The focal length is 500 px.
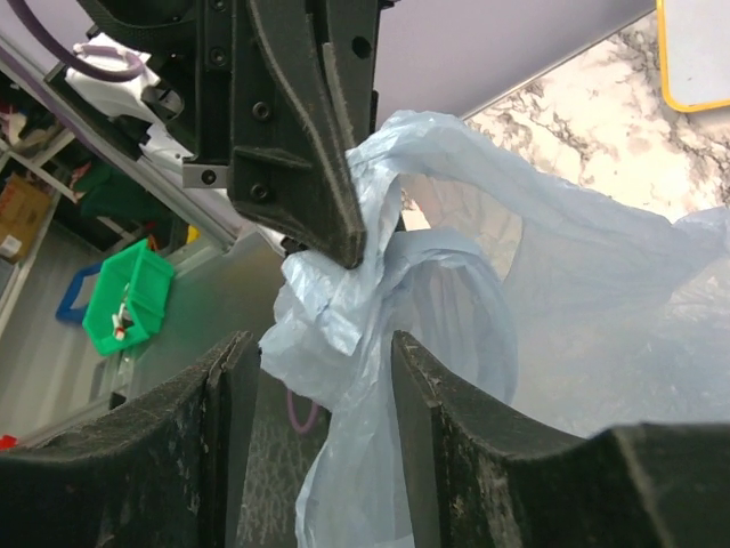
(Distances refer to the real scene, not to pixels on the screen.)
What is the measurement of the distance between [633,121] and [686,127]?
0.05 metres

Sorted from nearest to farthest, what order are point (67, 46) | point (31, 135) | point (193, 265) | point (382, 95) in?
1. point (67, 46)
2. point (382, 95)
3. point (193, 265)
4. point (31, 135)

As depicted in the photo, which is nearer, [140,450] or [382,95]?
[140,450]

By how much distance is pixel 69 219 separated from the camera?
2550mm

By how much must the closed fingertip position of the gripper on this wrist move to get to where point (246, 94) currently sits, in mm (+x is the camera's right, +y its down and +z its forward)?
(-31, -86, 32)

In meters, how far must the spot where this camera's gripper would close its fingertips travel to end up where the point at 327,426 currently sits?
0.42

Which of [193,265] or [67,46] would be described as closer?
[67,46]

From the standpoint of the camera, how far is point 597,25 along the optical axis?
27.63 inches

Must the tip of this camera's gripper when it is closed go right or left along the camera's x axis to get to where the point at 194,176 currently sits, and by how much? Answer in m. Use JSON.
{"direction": "left", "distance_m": 0.056}

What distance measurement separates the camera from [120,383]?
2.663 feet

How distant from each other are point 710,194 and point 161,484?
541 mm

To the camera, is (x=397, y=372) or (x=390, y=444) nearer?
(x=397, y=372)

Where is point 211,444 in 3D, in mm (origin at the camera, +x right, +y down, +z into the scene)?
(-30, 33, 94)

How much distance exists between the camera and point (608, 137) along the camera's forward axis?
0.57 meters

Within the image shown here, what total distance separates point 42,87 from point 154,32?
516mm

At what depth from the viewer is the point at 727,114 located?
0.51m

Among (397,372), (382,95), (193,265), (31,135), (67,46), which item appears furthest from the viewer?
(31,135)

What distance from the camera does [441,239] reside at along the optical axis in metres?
0.15

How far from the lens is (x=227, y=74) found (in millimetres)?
188

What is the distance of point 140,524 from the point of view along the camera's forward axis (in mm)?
62

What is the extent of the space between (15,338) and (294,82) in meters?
2.54

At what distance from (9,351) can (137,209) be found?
84.0 cm

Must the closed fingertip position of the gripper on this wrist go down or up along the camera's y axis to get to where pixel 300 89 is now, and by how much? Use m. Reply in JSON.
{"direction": "up", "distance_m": 0.078}

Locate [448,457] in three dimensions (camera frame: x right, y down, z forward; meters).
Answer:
(0.012, 0.026, 0.071)

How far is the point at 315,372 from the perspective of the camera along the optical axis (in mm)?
157

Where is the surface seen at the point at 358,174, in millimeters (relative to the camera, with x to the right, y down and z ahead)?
(-2, -29, 145)

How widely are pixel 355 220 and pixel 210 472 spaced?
0.243 ft
